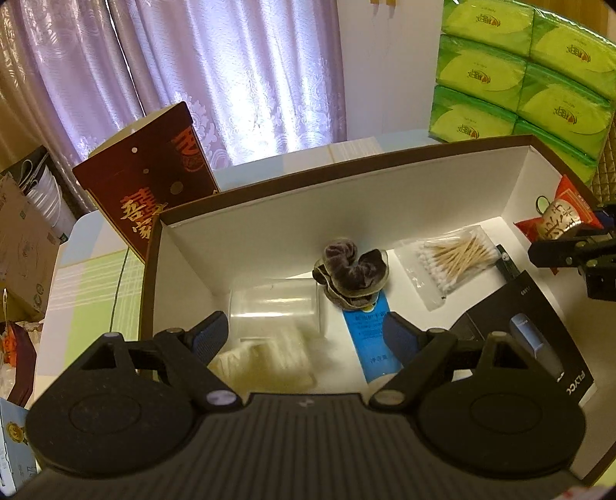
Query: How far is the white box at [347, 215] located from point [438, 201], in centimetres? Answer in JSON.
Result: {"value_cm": 9.0}
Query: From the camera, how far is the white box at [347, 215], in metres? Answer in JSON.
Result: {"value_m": 0.226}
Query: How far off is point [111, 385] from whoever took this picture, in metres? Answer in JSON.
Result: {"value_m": 0.055}
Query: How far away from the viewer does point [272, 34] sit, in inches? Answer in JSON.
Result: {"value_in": 34.3}
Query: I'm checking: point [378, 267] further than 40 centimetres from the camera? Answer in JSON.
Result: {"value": false}
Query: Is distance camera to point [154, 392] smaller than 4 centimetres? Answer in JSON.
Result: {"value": false}
